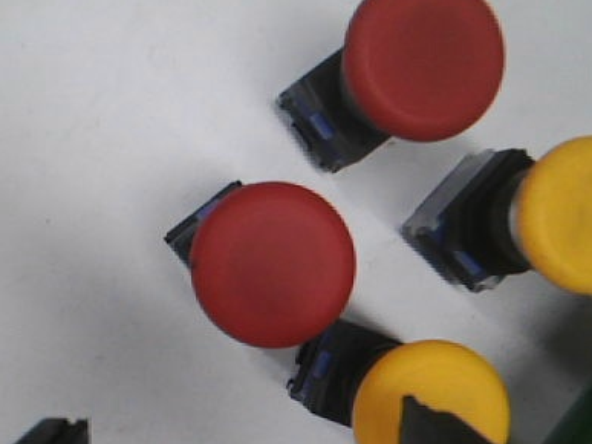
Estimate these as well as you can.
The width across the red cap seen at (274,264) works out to 0.037 metres.
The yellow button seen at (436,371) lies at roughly 0.176 metres from the camera.
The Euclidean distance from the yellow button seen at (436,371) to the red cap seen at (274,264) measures 0.046 metres.
